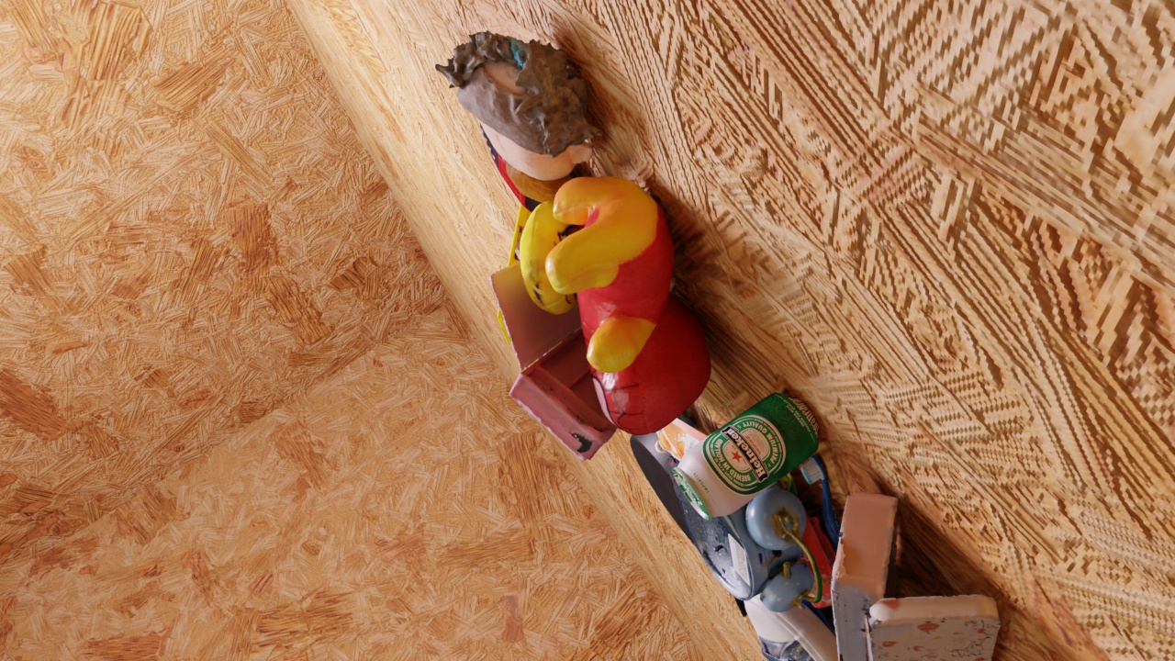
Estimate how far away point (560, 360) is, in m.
0.751
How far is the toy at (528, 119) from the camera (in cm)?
65.3
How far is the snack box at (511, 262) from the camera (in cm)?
97.0
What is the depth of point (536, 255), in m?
0.673
